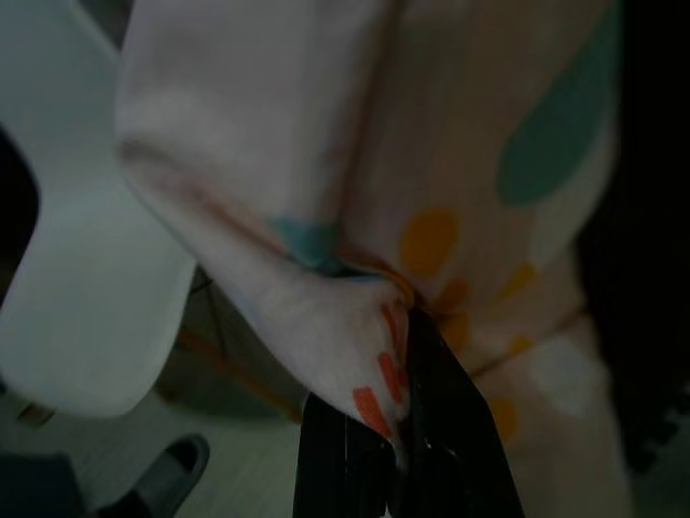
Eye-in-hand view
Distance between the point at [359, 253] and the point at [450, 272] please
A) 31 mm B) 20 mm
B
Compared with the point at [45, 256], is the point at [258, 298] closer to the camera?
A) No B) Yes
B
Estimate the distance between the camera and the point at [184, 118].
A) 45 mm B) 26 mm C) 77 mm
C
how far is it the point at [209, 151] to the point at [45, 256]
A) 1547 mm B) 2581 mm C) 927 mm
C
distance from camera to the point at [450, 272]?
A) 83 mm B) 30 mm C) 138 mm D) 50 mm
A
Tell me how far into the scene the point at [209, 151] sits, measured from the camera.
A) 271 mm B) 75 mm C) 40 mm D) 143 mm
B
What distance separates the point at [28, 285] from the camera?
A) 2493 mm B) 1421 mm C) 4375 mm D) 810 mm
D
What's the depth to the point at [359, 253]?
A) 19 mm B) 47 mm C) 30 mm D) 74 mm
D
